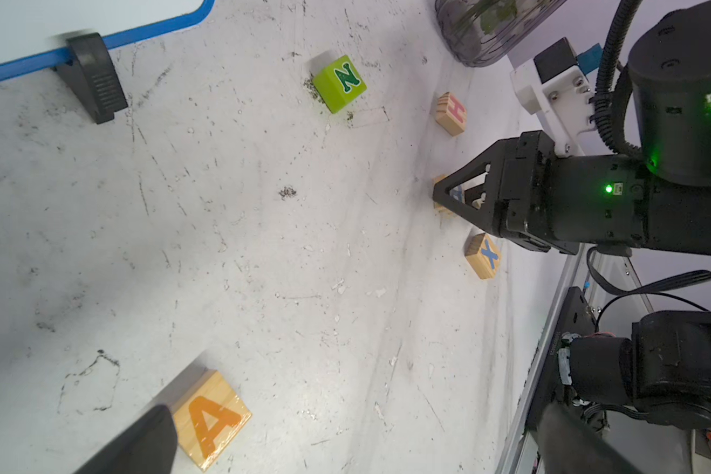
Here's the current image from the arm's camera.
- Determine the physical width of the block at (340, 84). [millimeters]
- Roughly 33 millimeters.
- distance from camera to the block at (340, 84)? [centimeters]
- The block at (340, 84) sits about 26.8 centimeters away.
